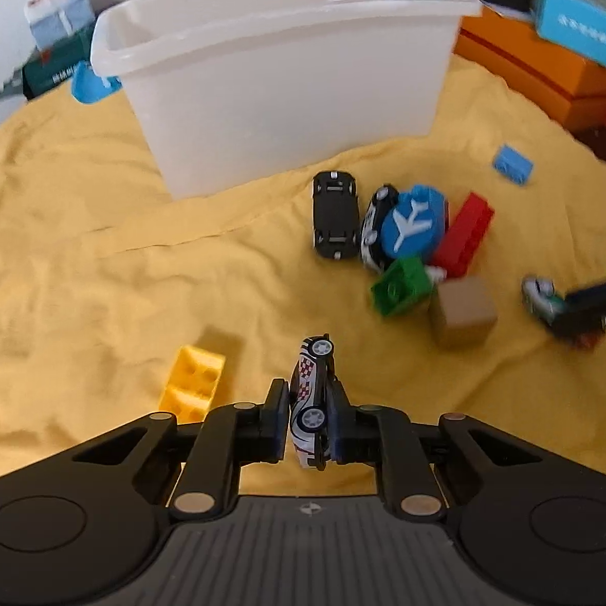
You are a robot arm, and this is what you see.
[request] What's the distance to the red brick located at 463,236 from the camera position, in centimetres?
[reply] roughly 22.3 centimetres
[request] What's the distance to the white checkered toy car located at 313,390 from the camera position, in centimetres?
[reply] roughly 13.5 centimetres
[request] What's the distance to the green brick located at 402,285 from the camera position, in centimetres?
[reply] roughly 20.3 centimetres
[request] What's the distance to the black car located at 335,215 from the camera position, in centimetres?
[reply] roughly 24.3 centimetres
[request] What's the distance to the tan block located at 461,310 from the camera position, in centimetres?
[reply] roughly 19.1 centimetres
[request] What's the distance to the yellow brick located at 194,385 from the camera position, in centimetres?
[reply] roughly 18.4 centimetres
